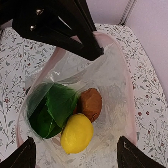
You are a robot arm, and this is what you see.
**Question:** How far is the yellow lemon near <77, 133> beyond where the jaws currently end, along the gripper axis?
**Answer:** 8.6 cm.

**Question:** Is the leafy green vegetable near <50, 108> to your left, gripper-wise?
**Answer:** Yes.

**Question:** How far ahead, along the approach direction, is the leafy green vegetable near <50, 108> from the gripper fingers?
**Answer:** 7.5 cm.

